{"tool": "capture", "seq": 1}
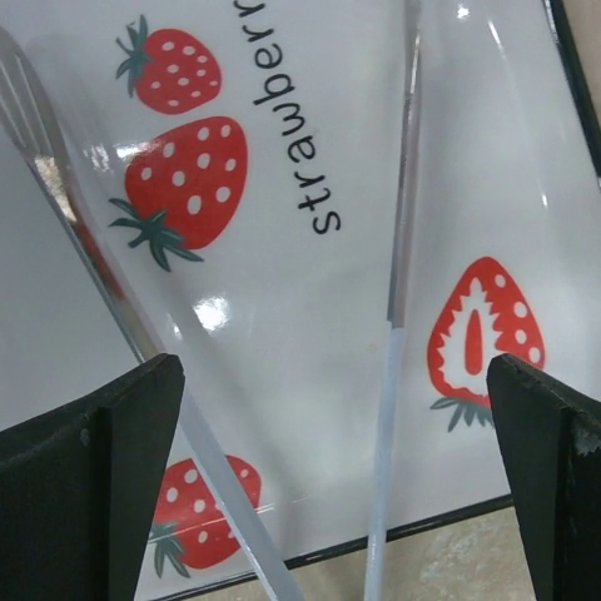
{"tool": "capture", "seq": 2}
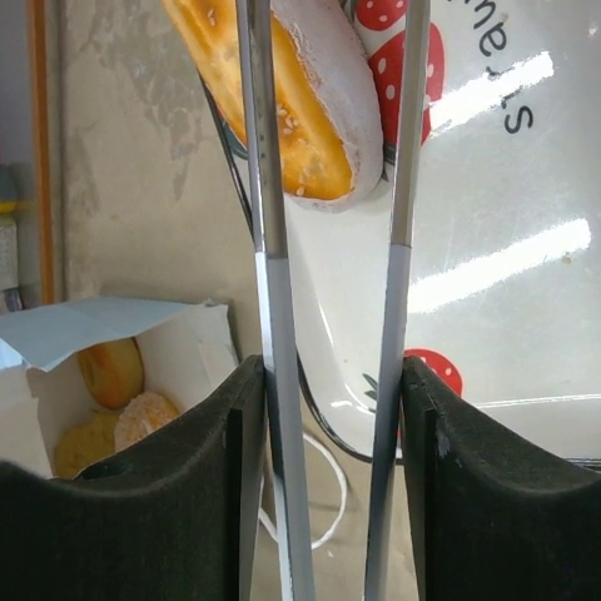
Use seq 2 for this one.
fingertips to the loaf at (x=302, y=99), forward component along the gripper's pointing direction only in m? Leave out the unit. 0.12
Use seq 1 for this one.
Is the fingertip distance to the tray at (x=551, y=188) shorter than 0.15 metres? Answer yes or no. yes
